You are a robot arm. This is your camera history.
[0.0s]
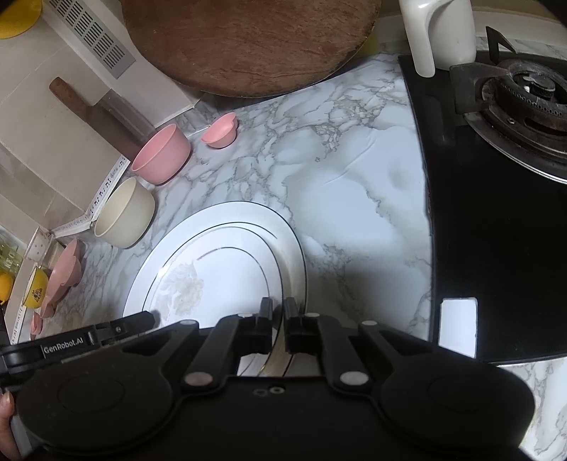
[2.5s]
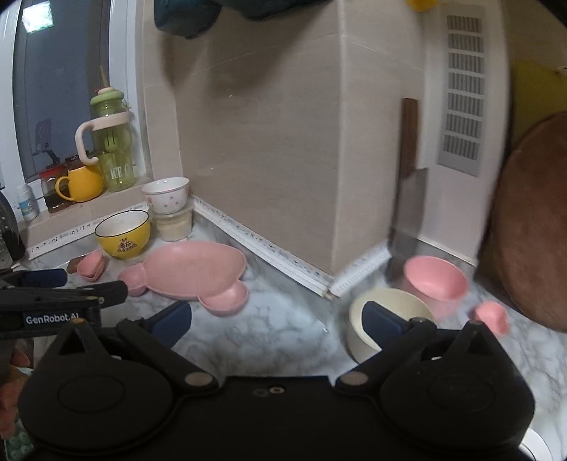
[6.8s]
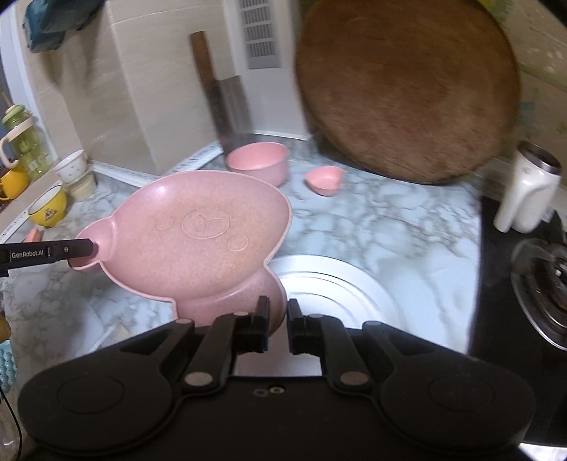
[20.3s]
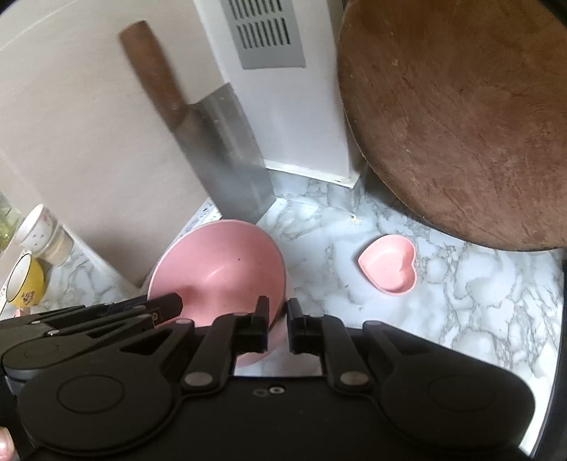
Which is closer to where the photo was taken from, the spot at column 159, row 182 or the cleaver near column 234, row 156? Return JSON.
{"result": "spot at column 159, row 182"}
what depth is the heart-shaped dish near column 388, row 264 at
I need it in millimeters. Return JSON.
{"result_mm": 294}
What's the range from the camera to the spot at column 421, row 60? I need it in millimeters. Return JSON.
{"result_mm": 143}
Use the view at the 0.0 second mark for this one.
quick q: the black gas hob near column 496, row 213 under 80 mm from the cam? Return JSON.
{"result": false}
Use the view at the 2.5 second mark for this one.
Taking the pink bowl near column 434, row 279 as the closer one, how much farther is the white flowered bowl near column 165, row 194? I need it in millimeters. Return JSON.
{"result_mm": 112}
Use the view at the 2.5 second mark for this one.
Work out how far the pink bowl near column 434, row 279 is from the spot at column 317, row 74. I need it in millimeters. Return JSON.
{"result_mm": 367}
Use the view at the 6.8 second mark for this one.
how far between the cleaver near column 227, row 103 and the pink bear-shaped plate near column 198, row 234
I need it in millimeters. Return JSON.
{"result_mm": 350}
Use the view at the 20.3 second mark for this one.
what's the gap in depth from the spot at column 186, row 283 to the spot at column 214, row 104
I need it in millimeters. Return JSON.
{"result_mm": 54}
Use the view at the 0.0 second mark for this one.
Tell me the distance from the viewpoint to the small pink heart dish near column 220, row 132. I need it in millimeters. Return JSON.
{"result_mm": 400}
